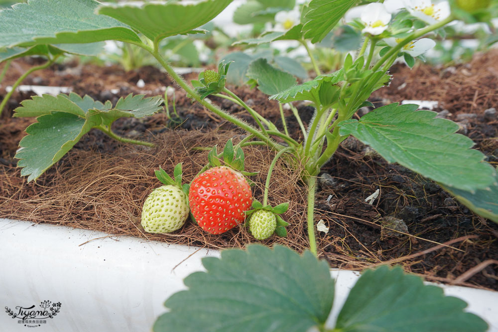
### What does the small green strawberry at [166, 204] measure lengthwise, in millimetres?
Somewhere around 38mm.

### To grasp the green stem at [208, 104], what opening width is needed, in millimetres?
About 3mm, judging by the image.

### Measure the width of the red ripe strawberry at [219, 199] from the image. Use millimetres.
31mm

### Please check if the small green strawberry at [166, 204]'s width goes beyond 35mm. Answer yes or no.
no

